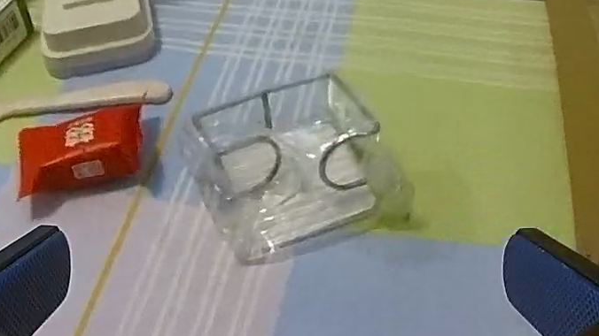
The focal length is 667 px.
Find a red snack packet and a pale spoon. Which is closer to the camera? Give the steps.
Red snack packet: pixel (81, 149), depth: about 28.8 cm
Pale spoon: pixel (41, 107), depth: about 33.6 cm
Comparison: 28.8 < 33.6
Closer to the camera: red snack packet
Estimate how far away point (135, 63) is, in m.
0.360
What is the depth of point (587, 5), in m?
0.269
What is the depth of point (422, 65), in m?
0.347
